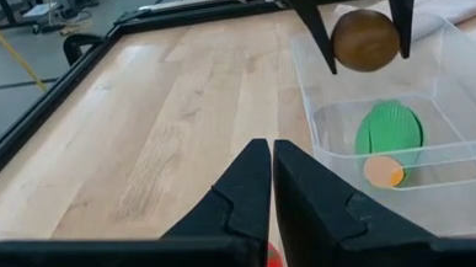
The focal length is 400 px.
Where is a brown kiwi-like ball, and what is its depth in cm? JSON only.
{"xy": [365, 39], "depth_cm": 30.7}
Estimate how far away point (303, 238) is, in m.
0.077
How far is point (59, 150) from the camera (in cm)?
44.4
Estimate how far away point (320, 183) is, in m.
0.078
